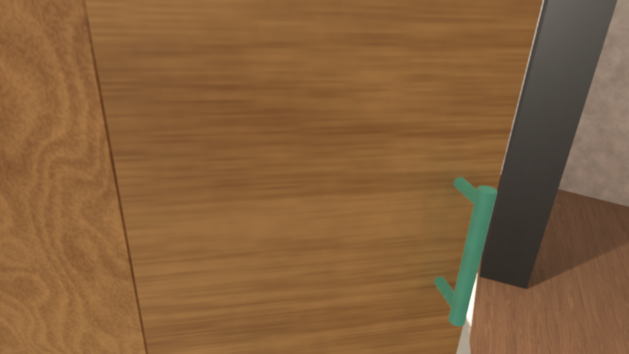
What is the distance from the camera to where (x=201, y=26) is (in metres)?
0.211

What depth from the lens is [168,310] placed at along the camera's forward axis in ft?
0.921

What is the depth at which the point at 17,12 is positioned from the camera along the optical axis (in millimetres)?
220

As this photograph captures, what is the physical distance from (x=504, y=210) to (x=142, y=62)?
1781 mm

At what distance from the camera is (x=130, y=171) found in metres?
0.236

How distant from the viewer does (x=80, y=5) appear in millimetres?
206

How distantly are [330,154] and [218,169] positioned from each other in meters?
0.066

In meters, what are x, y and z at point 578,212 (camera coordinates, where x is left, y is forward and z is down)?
(-1.534, 2.497, 0.206)

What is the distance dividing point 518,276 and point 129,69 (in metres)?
1.958

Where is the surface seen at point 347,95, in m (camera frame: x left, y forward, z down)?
(-0.018, 0.241, -0.046)

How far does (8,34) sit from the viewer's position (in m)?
0.228

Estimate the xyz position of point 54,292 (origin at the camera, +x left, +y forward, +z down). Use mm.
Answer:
(188, 311, 84)

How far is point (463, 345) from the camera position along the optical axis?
0.534m

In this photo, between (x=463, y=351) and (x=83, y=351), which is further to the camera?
(x=463, y=351)

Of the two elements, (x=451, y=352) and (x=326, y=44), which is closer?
(x=326, y=44)

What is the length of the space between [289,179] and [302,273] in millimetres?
71

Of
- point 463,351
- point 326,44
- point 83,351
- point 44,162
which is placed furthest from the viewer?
point 463,351

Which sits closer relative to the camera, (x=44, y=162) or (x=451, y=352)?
(x=44, y=162)

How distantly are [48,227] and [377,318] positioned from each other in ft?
0.776

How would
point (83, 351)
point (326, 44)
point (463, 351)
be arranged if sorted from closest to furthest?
point (326, 44), point (83, 351), point (463, 351)

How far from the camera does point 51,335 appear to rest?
33.5 centimetres

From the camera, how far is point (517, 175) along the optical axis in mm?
1685

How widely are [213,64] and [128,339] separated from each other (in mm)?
208
